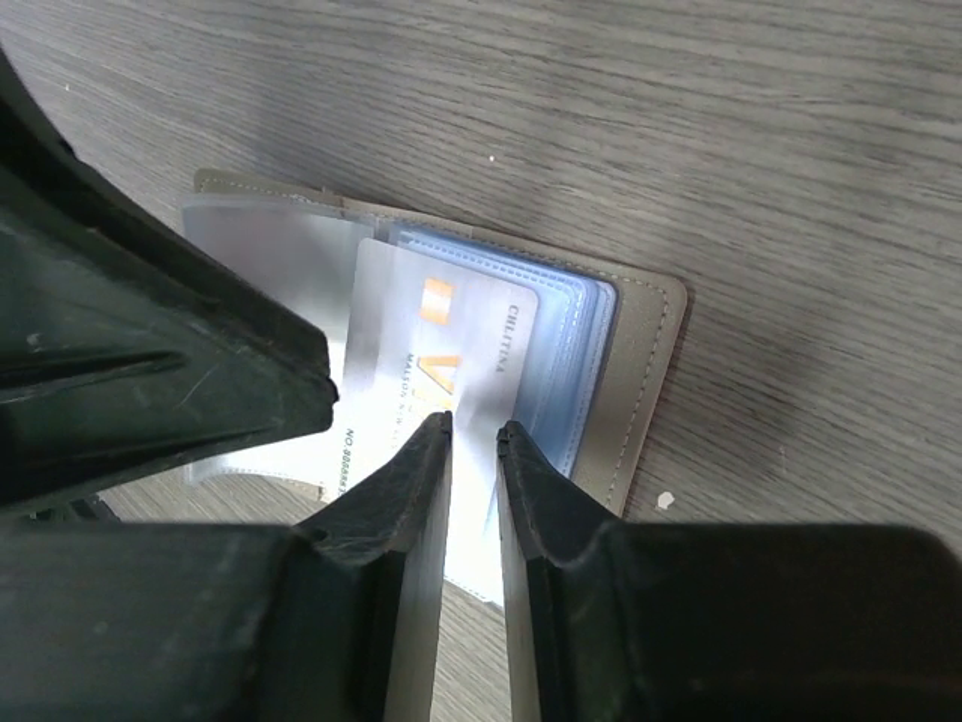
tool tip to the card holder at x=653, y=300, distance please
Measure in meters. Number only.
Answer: 0.054
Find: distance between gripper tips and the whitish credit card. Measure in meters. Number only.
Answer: 0.027
